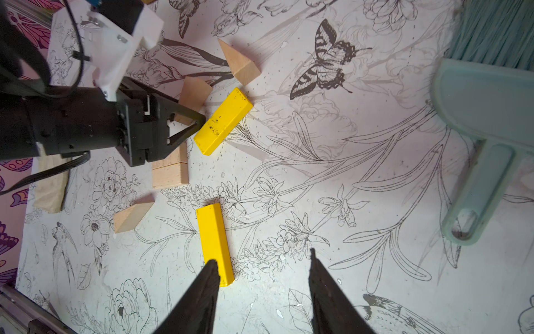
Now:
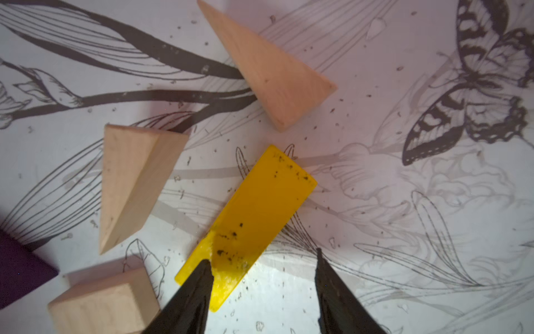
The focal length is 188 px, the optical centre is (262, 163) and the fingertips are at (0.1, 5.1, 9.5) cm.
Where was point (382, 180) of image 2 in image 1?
[281, 106]
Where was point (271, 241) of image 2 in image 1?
[232, 129]
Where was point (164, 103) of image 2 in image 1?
[207, 76]
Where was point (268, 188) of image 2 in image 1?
[231, 102]
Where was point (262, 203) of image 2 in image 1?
[228, 108]
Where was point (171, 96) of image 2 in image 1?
[209, 74]
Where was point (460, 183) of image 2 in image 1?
[314, 107]
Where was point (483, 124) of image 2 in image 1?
[325, 81]
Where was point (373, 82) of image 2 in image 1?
[281, 65]
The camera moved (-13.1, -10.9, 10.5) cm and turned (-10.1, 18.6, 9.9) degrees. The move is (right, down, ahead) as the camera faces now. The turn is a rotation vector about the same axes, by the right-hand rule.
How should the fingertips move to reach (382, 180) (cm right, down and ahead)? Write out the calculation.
Same point in image 1: (281, 106)
Lens distortion: small
Corrected for the turn = (281, 106) rotated by (10.1, -18.6, -9.9) degrees = (204, 68)
Shift in x = 204 - 382 = -178 px
Pixels from centre = 204 - 262 = -58 px
Depth = (focal length * move right - pixels from centre * move ahead) / shift = (188 * (-13.1) - (-58) * 10.5) / (-178) = (-2462.8 - (-609)) / (-178) = -1853.8 / (-178) = 10.4 cm
Right of the camera = (x - centre x) * depth / focal length = (382 - 262) * 10.4 / 188 = 6.6 cm
Down from the camera = (y - centre y) * depth / focal length = (180 - 163) * 10.4 / 188 = 0.9 cm
From the fingertips = (right, down, depth) - fingertips = (6.6, 0.9, 10.4) - (0.1, 5.1, 9.5) = (6.5, -4.2, 0.9) cm
Between the fingers? no
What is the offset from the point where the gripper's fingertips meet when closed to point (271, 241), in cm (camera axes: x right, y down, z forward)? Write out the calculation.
Same point in image 1: (232, 129)
Lens distortion: small, but non-square pixels can throw off triangulation
Depth ~ 9.9 cm
Right of the camera ~ 0.5 cm
Down from the camera ~ 3.8 cm
From the fingertips = (right, down, depth) - fingertips = (0.5, 3.8, 9.9) - (0.1, 5.1, 9.5) = (0.4, -1.3, 0.4) cm
Between the fingers? maybe
